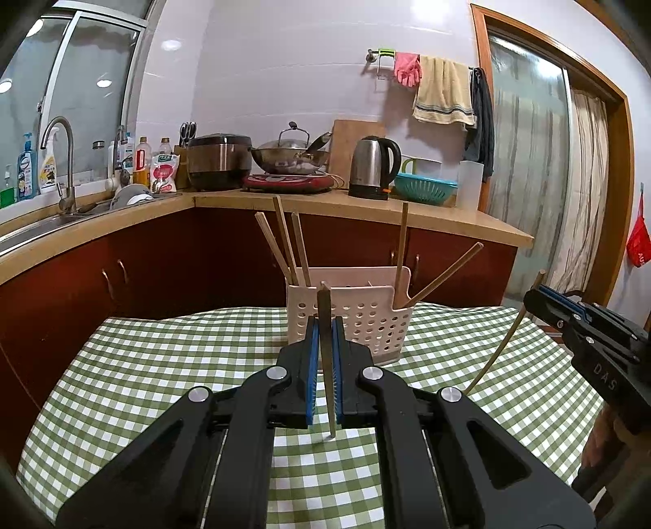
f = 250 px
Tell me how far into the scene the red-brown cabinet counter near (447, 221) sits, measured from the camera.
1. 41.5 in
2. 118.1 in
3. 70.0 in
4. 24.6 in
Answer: 4
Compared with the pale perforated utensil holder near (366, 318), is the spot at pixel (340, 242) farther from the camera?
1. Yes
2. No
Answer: 1
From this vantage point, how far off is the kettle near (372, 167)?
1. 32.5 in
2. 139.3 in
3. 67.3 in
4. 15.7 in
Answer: 1
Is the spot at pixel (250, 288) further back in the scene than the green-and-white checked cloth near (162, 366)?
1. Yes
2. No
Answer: 1
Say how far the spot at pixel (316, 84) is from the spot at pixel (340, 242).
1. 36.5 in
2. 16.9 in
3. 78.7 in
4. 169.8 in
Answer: 1
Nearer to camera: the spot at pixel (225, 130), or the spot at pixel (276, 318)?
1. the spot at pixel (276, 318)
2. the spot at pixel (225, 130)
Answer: 1
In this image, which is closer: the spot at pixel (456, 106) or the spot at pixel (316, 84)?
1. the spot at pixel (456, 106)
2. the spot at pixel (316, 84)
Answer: 1
